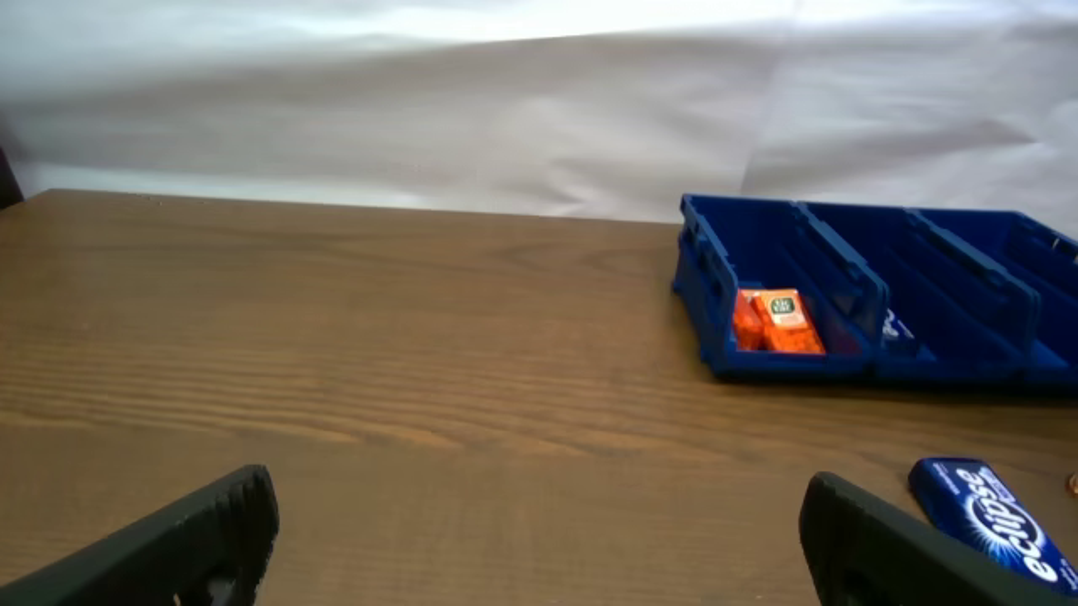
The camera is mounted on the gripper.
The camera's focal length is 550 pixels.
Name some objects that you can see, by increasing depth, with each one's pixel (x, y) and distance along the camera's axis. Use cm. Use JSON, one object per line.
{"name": "blue eclipse mint tin", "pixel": [964, 499], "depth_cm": 27.6}
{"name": "blue plastic bin", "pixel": [971, 320], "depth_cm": 38.5}
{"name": "orange tic tac box", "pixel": [787, 325], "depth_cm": 39.0}
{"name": "blue plastic bin", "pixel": [1035, 253], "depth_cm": 44.4}
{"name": "blue plastic bin", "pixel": [726, 244], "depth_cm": 48.8}

